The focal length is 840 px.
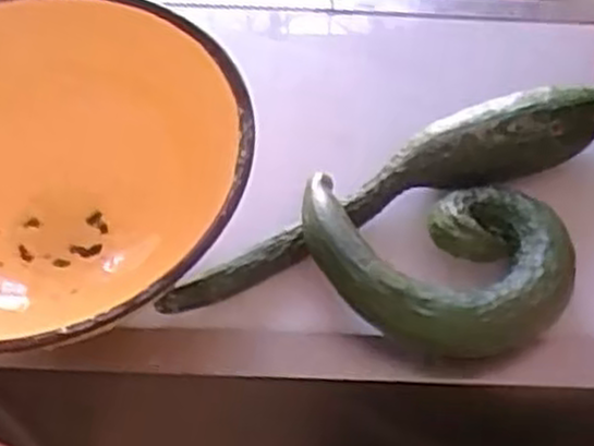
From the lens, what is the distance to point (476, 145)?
402 millimetres

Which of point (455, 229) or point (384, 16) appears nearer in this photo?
point (455, 229)

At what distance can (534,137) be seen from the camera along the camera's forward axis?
0.40m

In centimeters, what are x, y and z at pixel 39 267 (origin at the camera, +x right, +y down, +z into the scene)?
(-11.6, 2.1, 39.1)

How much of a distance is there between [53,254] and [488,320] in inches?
7.82

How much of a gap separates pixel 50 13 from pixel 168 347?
0.519 ft

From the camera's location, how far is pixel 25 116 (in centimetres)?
40.5

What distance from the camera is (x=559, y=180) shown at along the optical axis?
426 mm

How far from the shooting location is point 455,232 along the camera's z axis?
14.62 inches

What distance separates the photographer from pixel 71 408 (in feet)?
1.32

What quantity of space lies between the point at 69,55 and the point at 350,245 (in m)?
0.15

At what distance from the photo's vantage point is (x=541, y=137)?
0.40 m

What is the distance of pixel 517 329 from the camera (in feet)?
1.16

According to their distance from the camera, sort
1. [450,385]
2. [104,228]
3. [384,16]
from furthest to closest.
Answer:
[384,16] > [104,228] > [450,385]

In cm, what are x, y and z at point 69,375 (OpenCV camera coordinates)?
(-9.9, 6.7, 37.5)

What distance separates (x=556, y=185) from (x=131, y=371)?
22.8 cm

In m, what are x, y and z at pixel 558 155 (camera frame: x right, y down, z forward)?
(0.129, -0.033, 0.410)

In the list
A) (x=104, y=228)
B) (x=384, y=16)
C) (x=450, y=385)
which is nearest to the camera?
(x=450, y=385)

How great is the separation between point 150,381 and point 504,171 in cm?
19.3

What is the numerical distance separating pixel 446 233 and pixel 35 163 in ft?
0.65

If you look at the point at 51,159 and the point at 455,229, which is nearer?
the point at 455,229

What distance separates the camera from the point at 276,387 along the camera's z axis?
37.3 cm

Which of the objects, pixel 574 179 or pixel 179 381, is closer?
pixel 179 381
